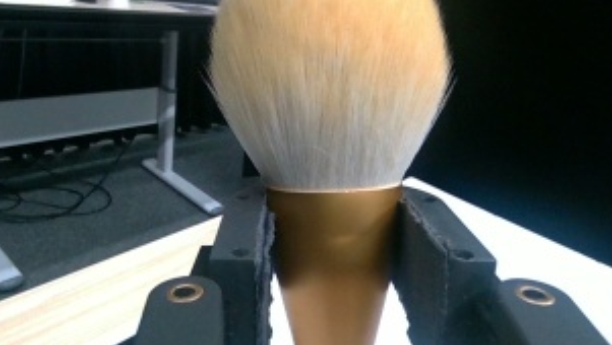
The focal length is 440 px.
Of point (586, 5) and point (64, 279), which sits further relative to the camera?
point (586, 5)

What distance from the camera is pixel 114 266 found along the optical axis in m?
0.398

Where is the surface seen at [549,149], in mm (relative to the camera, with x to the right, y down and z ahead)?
(501, -47, 923)

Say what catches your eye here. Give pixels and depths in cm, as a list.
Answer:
- makeup brush (332,155): 7.6 cm

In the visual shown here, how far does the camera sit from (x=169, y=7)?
4.065 feet

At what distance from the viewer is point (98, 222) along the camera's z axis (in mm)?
1573

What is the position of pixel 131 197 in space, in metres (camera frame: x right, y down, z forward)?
(-0.706, 0.103, 1.754)

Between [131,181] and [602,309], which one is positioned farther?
[131,181]

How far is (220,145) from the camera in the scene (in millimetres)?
2351

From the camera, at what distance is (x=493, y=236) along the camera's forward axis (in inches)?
20.97

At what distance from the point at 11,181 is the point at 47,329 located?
1684 millimetres

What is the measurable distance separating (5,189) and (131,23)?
1.025m

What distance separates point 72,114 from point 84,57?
22.9 cm

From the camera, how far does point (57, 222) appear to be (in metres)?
1.531

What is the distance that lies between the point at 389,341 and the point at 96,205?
1.581m

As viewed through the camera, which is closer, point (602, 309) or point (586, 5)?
point (602, 309)

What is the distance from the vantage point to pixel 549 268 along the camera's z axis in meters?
0.490

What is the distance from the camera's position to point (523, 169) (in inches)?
37.80
